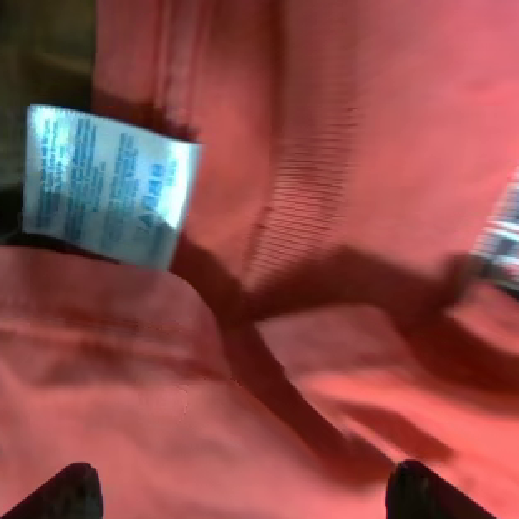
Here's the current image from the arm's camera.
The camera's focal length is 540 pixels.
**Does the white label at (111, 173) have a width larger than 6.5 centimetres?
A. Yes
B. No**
B.

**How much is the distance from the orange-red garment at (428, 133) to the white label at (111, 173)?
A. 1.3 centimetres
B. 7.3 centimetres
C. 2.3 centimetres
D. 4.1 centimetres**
B.

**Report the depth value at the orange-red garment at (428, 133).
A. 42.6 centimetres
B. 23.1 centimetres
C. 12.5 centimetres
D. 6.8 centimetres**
C.

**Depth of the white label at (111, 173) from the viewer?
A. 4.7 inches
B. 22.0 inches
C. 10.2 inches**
A.

